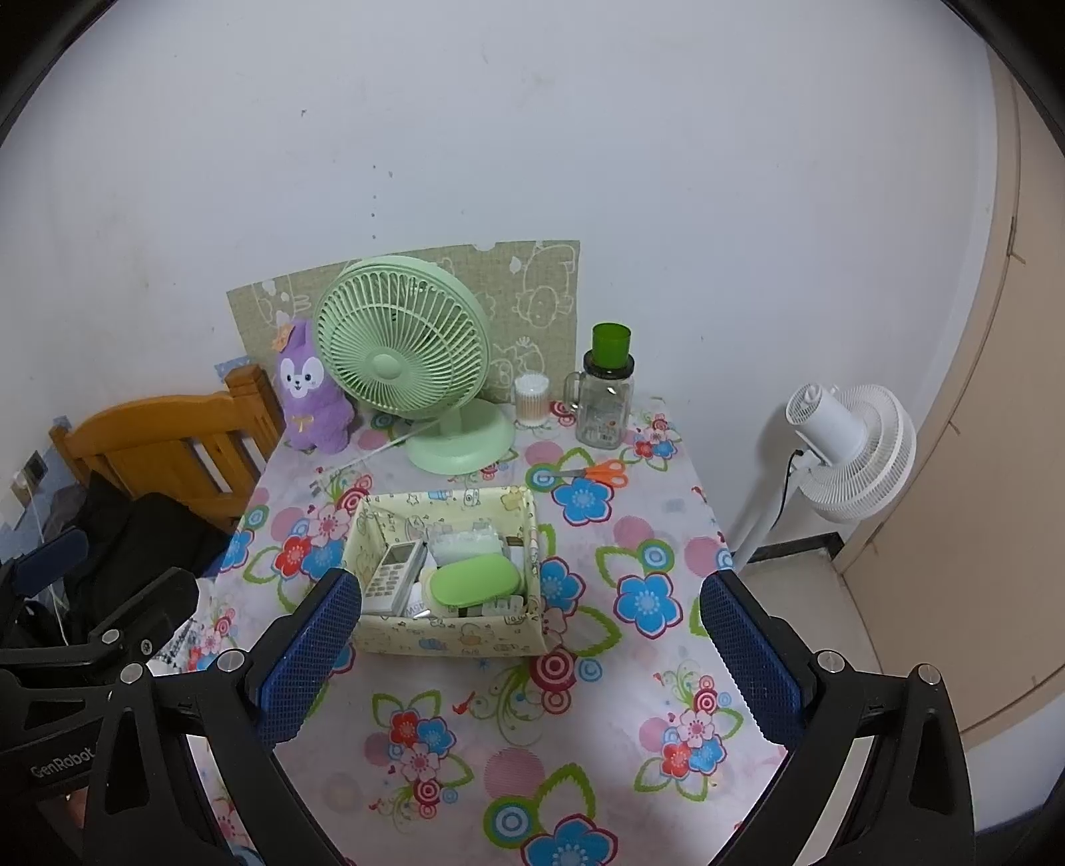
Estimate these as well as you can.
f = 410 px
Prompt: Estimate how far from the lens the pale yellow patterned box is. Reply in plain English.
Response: Seen from the camera, the pale yellow patterned box lies at a depth of 33.3 centimetres.

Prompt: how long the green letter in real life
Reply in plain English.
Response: I'd need a view that shows the green letter, and this one doesn't.

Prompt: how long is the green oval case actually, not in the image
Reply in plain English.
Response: At full length, the green oval case measures close to 9.1 centimetres.

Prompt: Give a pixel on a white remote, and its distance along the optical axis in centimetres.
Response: <394, 575>, 40.8 centimetres

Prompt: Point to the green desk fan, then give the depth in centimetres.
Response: <405, 352>, 40.7 centimetres

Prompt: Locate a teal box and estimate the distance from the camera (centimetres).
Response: There isn't a teal box in this view.

